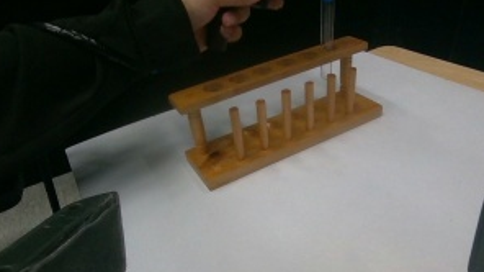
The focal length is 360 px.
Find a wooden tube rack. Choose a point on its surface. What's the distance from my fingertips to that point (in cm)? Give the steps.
Where the fingertips would meet: pixel (287, 207), depth ~ 11.2 cm
Wooden tube rack: pixel (228, 158), depth ~ 38.8 cm
Ahead = object depth - fingertip depth = 38.8 - 11.2 = 27.6 cm
Right of the fingertips ~ -4.3 cm
Down from the fingertips ~ -3.7 cm
Distance = sqrt(ahead**2 + right**2 + down**2) = sqrt(27.6**2 + (-4.3)**2 + (-3.7)**2) = 28.2 cm
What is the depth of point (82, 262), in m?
0.068
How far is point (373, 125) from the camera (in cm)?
43.5
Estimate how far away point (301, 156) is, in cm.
40.0
